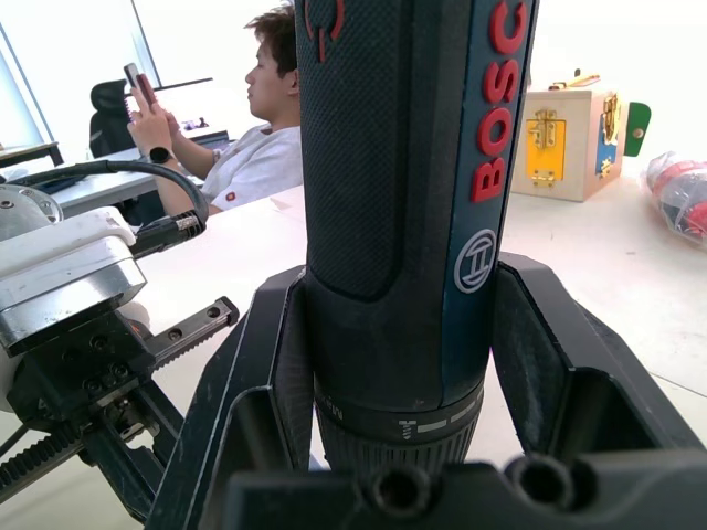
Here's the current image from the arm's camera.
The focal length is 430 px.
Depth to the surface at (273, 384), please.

about 6.3 cm

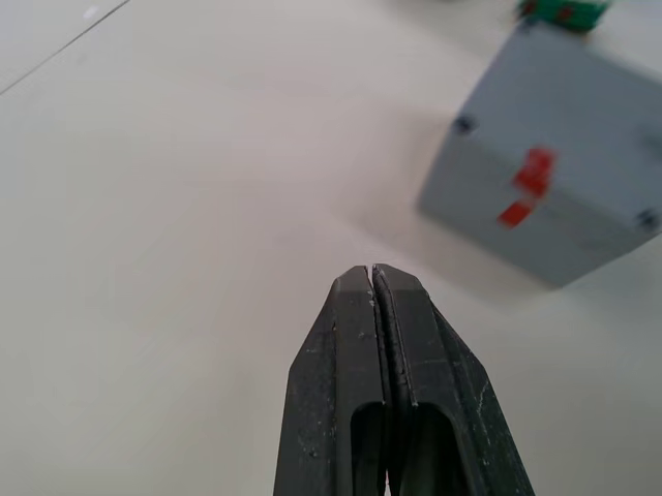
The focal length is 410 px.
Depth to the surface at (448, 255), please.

about 18.0 cm

